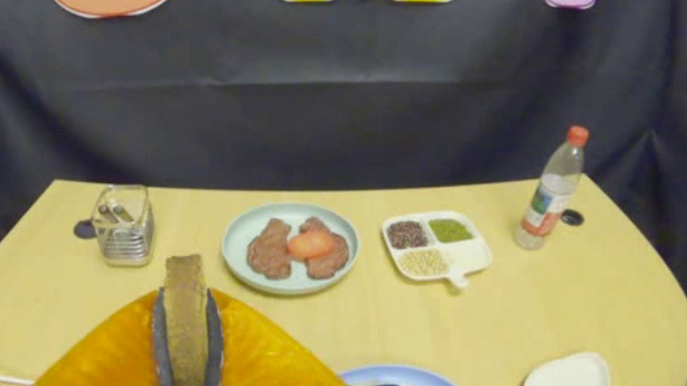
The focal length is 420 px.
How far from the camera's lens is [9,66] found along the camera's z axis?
0.58 metres

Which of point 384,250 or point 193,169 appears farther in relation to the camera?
point 193,169

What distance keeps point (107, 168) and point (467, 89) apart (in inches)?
31.33

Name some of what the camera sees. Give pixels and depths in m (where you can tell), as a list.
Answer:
- pale green plate (290,248): 0.599 m
- orange ribbed plate (268,367): 0.103 m
- bottle (552,189): 0.604 m
- metal toaster (124,224): 0.489 m
- wooden table (528,308)

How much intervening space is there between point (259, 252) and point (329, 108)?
1.237 feet

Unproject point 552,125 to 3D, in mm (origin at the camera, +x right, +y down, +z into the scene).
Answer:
(555, -154, 974)

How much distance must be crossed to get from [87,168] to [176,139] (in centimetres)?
21.9

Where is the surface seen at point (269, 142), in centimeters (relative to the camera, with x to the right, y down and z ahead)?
(-14.7, -11.6, 82.6)

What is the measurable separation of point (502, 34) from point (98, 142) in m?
0.90

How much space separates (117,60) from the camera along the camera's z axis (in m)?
0.66

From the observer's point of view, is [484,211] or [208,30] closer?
[208,30]

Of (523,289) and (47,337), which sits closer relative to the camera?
(47,337)

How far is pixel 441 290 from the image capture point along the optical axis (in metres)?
0.59

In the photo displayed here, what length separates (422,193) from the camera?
809 millimetres

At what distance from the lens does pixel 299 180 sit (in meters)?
0.89

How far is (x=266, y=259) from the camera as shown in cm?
58.0

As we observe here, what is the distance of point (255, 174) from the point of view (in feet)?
2.82

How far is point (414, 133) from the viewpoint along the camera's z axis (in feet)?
2.92
